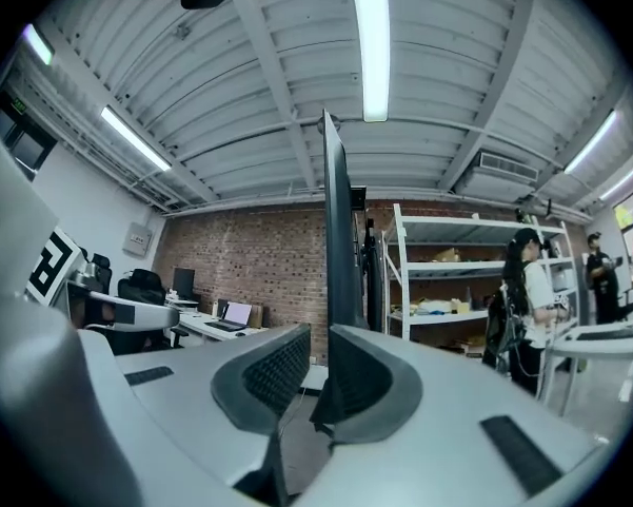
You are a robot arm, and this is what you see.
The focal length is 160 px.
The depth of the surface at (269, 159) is 196 cm.
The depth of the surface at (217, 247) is 237 cm.
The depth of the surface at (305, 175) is 201 cm.
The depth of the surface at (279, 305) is 191 cm.
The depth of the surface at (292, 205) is 232 cm.
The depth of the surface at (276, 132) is 155 cm.
